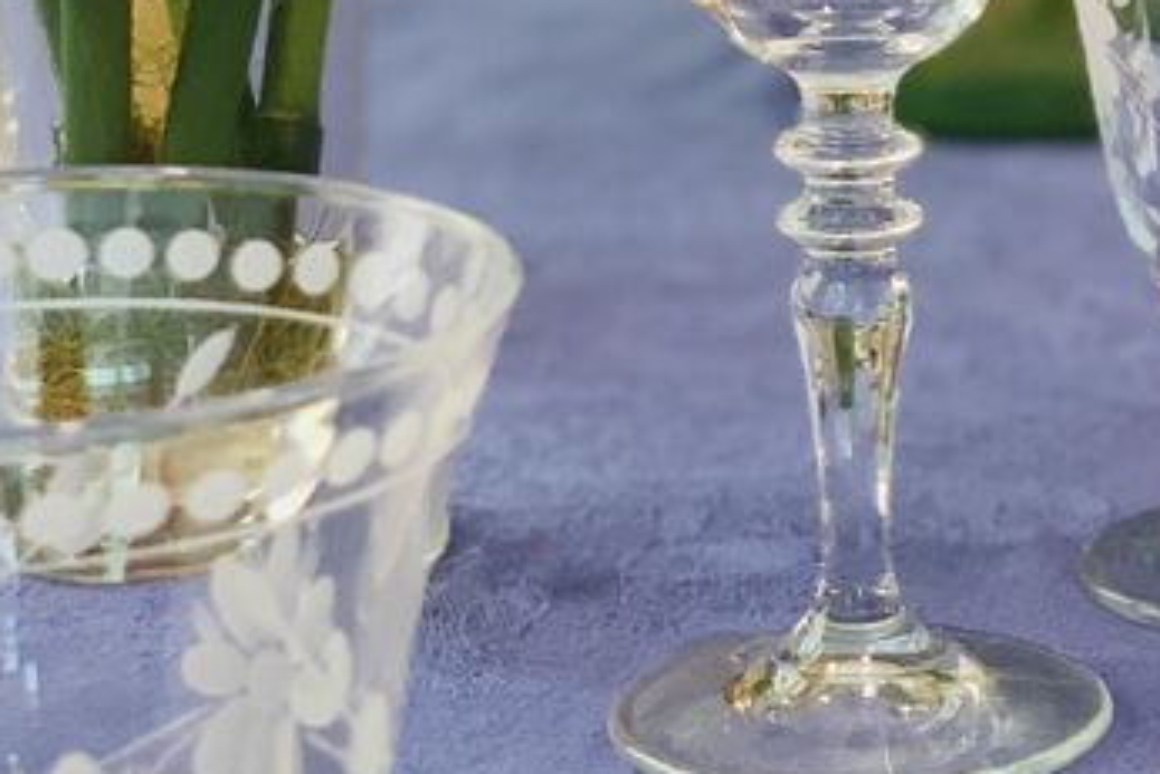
Question: Which sits closer to the camera, the glass foot base at <859, 722> or point <92, 510>, in this frame?
Answer: point <92, 510>

Question: From this vantage point, how far off is point <129, 360>? [mm] A rough figure will do.
Answer: 611 mm

Question: Of the glass stem at <849, 383> and point <125, 601>, which one is farther from the camera?
Answer: the glass stem at <849, 383>

Question: How far off is the glass stem at <849, 383> from the glass foot base at <859, 722>? [mm] A rough figure will do.
Answer: 43 mm

Question: Checking: how far is point <893, 712> from my camera right now? [mm] A rough figure will do.
Answer: 775 mm

